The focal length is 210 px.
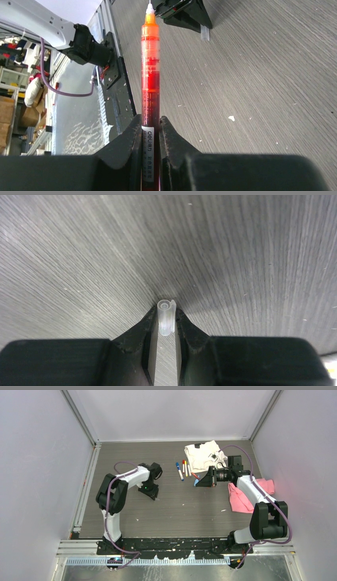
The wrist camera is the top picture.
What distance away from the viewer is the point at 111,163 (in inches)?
2.71

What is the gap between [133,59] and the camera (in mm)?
544

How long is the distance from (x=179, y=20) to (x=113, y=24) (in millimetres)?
397

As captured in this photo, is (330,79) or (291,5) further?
(291,5)

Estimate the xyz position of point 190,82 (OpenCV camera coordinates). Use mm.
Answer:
(40, -23, 386)

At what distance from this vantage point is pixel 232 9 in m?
0.360

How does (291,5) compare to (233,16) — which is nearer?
(291,5)

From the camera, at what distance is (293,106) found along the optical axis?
0.263m

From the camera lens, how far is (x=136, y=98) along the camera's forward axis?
495mm

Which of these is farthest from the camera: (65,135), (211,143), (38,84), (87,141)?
(38,84)

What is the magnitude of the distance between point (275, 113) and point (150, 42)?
0.743 feet

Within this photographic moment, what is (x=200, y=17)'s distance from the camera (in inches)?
13.57

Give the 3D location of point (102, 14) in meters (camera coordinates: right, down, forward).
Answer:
(-0.245, -0.300, 0.771)

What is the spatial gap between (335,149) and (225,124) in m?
0.128

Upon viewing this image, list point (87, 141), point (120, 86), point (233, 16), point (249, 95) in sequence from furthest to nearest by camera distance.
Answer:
point (87, 141) > point (120, 86) > point (233, 16) > point (249, 95)

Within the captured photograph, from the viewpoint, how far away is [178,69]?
0.420 meters

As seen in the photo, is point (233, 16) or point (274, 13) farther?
point (233, 16)

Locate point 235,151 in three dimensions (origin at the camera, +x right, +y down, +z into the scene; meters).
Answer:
(0.092, 0.077, 0.300)

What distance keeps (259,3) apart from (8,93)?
4640 millimetres

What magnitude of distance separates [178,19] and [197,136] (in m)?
0.193

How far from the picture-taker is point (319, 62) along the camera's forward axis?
0.255m

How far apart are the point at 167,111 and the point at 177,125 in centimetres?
4.2

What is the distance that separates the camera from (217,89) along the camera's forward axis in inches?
13.56
